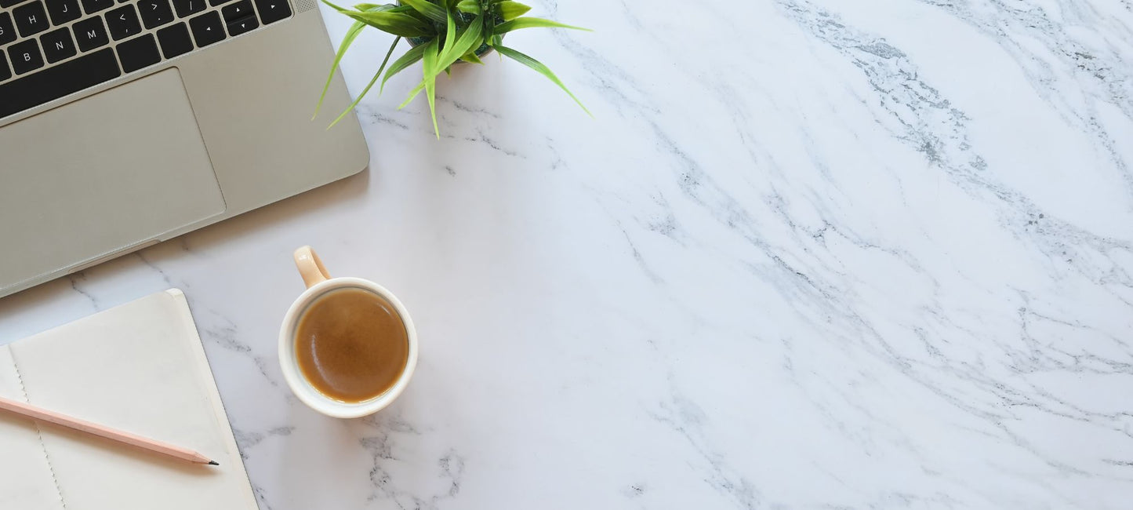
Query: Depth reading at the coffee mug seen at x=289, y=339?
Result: Approximately 20.6 inches.
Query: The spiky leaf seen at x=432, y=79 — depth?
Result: About 18.2 inches.
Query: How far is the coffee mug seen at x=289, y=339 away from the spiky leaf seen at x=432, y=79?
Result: They're about 6.4 inches apart.
